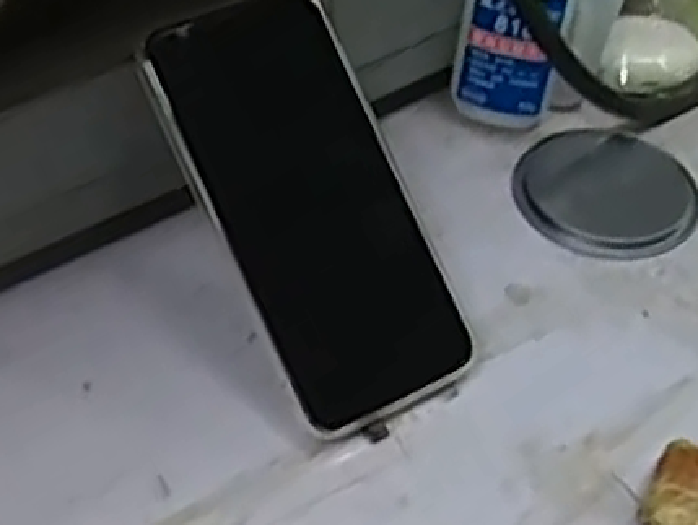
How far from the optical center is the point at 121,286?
471 mm

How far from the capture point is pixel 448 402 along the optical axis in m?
0.440

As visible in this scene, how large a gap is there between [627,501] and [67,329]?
0.724 ft

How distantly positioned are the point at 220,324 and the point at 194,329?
10 mm

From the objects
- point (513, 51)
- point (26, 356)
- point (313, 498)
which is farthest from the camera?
point (513, 51)

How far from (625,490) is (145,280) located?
20.4cm

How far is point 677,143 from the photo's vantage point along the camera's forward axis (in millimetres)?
565

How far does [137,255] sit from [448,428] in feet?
0.483

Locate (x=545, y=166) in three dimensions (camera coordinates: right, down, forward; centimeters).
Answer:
(9.3, -4.5, 55.3)

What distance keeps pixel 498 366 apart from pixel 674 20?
22.9 centimetres

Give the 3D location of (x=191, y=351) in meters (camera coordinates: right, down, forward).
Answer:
(-0.061, 0.035, 0.452)

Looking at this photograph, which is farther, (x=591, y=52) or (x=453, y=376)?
(x=591, y=52)

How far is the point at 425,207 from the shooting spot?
512 mm

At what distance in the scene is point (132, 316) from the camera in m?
0.462

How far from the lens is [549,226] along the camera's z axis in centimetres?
51.7

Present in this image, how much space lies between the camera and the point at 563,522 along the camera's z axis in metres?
0.404

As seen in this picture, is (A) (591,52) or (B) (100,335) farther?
(A) (591,52)

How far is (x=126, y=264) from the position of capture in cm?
47.8

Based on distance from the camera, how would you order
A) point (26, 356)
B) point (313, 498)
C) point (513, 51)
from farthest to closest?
1. point (513, 51)
2. point (26, 356)
3. point (313, 498)

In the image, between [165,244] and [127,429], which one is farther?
[165,244]

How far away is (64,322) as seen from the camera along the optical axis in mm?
459

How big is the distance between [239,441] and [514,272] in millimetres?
143

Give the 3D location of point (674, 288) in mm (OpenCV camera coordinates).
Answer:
(136, 11, 488)
